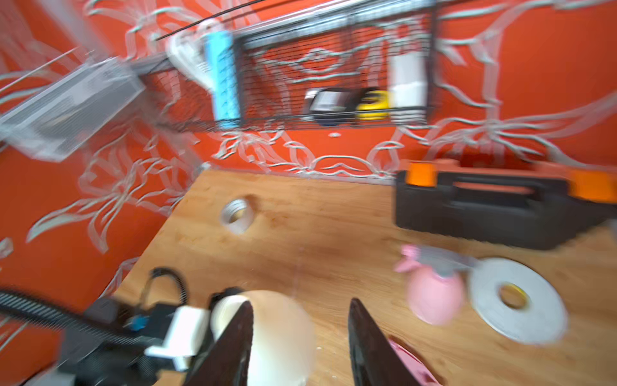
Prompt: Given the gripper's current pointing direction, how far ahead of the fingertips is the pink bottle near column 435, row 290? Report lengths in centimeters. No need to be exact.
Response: 16 cm

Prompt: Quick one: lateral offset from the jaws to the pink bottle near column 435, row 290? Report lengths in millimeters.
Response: right: 196 mm

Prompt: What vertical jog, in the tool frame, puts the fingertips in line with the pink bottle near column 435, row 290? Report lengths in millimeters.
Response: down: 180 mm

